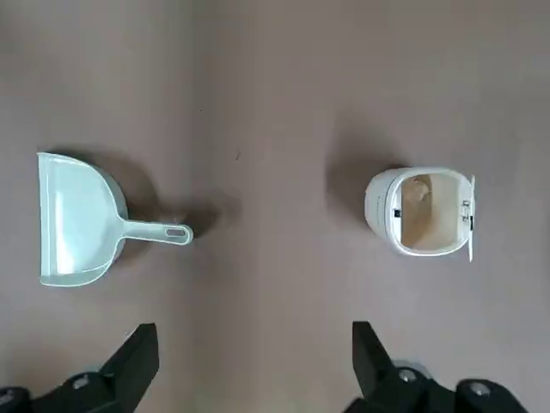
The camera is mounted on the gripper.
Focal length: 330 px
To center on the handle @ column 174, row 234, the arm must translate left.
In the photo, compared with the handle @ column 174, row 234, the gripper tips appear lower.
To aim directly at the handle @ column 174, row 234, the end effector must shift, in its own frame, down.
